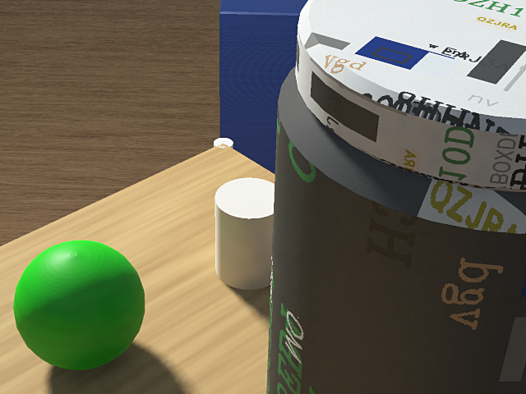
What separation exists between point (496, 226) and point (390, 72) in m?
0.033

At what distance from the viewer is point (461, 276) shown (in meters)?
0.165

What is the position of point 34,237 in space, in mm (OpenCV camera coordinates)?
(-86, 15, 336)

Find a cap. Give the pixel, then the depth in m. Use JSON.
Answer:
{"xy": [244, 232], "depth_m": 0.300}

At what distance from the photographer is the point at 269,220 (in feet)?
0.982

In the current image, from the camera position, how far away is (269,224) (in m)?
0.300

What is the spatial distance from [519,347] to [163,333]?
14.8cm

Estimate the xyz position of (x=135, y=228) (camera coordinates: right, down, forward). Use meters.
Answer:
(-0.049, 0.012, 0.342)

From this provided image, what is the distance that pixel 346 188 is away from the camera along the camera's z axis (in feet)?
0.551

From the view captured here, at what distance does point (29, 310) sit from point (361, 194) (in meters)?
0.133

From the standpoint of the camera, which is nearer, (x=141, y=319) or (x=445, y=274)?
(x=445, y=274)

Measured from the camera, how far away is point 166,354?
0.289 meters

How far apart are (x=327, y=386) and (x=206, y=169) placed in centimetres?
18.9

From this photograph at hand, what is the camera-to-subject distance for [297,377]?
0.209 meters

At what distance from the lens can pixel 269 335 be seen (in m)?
0.228

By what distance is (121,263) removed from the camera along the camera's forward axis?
272mm

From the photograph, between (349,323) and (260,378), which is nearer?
(349,323)

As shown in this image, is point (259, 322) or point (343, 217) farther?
point (259, 322)
